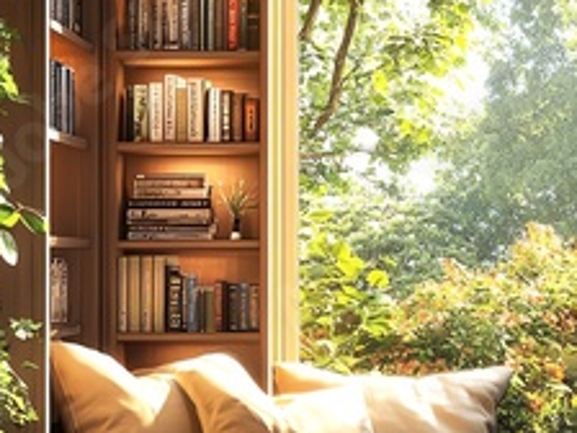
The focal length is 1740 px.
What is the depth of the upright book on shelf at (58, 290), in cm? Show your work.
Endpoints: (58, 255), (58, 324)
True span ≈ 22.6 cm
Span in pixels = 324 - 255 = 69 px
Distance from the camera = focal length * true span / span in pixels = 1740 * 22.6 / 69 = 569.9 cm
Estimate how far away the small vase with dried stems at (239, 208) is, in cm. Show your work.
Endpoints: (232, 180), (244, 238)
True span ≈ 20.5 cm
Span in pixels = sqrt((244 - 232)^2 + (238 - 180)^2) = 59 px
Distance from the camera = focal length * true span / span in pixels = 1740 * 20.5 / 59 = 604.6 cm
